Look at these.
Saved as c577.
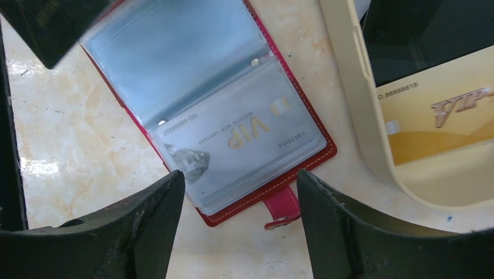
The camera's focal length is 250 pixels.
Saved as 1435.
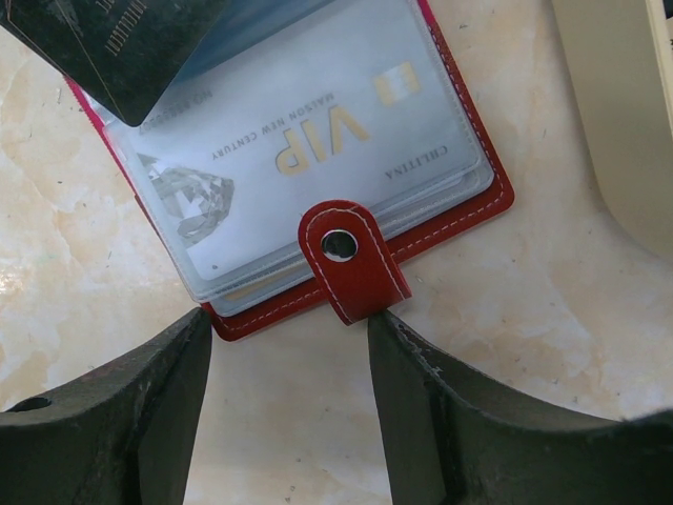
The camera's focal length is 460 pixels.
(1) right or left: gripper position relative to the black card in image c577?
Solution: right
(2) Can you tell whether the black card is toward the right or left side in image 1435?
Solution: left
